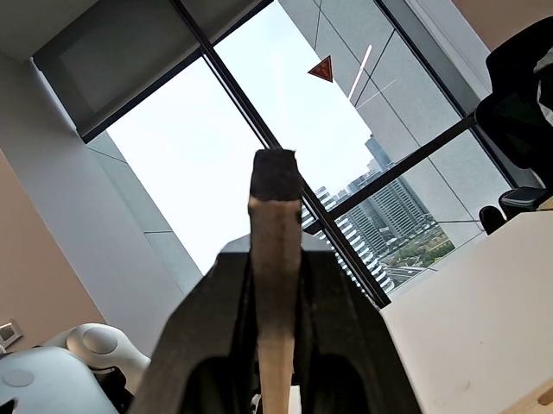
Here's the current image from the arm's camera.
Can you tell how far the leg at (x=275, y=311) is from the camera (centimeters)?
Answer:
8.1 centimeters
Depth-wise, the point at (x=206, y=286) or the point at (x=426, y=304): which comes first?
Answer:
the point at (x=206, y=286)
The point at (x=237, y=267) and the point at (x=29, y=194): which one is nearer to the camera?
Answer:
the point at (x=237, y=267)
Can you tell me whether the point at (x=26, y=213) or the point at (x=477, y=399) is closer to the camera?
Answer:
the point at (x=477, y=399)
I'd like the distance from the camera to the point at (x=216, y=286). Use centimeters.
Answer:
6.7 centimeters
